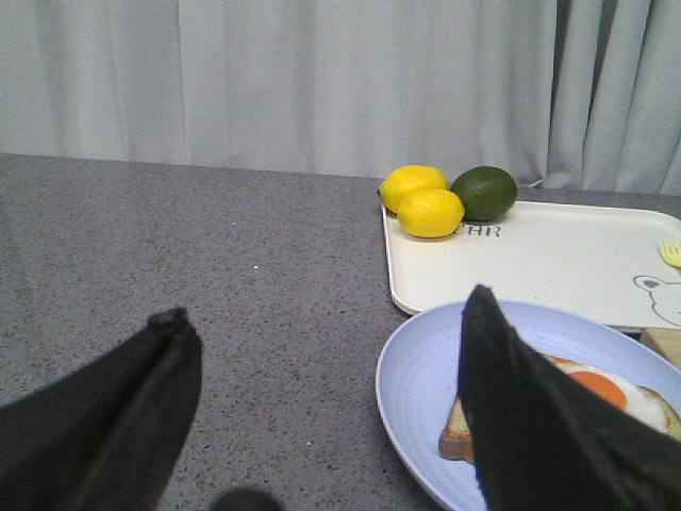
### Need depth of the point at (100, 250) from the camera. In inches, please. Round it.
21

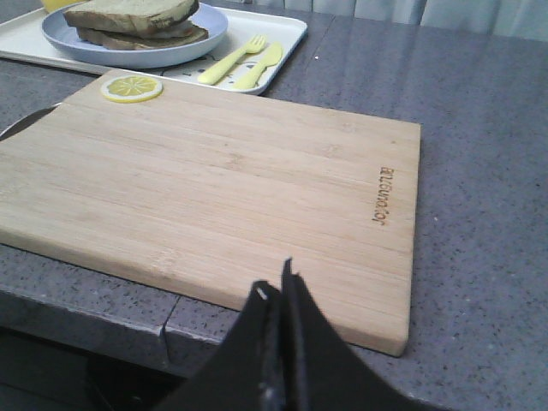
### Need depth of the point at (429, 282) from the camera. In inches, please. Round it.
11

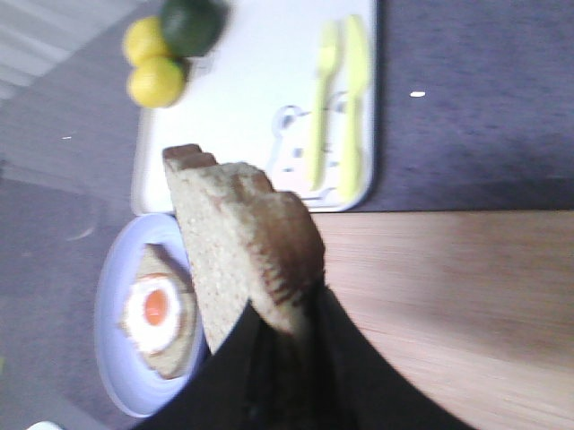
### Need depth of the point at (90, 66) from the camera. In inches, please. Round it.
32

